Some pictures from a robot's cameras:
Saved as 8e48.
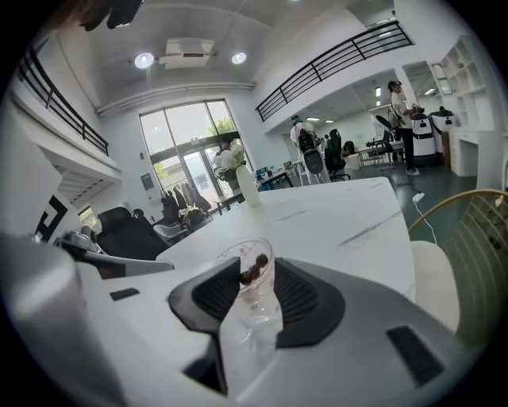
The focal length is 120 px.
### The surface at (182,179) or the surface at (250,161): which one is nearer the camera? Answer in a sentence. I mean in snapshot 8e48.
Of the surface at (182,179) and the surface at (250,161), nearest the camera position is the surface at (182,179).

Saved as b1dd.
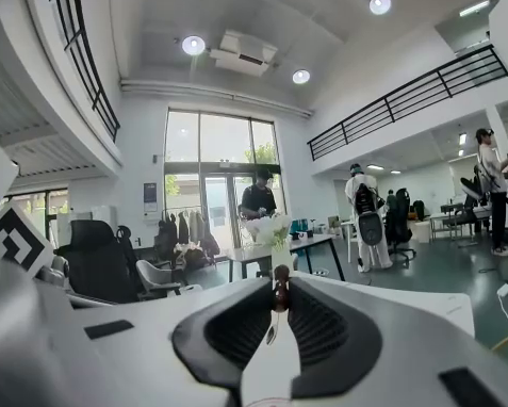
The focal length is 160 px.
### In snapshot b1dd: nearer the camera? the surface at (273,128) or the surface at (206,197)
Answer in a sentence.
Checking the surface at (273,128) against the surface at (206,197), the one with less depth is the surface at (206,197).

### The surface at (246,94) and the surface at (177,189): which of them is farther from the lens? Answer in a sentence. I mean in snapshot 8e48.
Of the pair the surface at (246,94) and the surface at (177,189), the one farther out is the surface at (246,94).

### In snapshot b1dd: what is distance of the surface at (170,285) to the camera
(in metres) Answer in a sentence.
The estimated depth of the surface at (170,285) from the camera is 1.08 m.

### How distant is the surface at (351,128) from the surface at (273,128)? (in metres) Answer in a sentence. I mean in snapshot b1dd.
Taking depth into account, the surface at (273,128) and the surface at (351,128) are 2.66 m apart.

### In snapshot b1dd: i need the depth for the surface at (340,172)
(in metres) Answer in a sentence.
The surface at (340,172) appears at a camera distance of 5.66 m.

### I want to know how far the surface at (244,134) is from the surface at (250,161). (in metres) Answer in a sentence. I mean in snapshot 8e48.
The segment joining the surface at (244,134) and the surface at (250,161) has a length of 1.14 m.

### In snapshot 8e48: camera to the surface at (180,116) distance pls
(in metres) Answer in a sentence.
From where the picture was taken, the surface at (180,116) is about 3.42 m away.

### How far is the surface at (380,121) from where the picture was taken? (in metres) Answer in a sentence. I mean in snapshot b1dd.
As far as I can tell, the surface at (380,121) is 3.02 m from the camera.

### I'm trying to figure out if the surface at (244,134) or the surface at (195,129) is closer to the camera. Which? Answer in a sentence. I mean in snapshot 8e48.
The nearer to the camera, of the surface at (244,134) and the surface at (195,129), is the surface at (195,129).

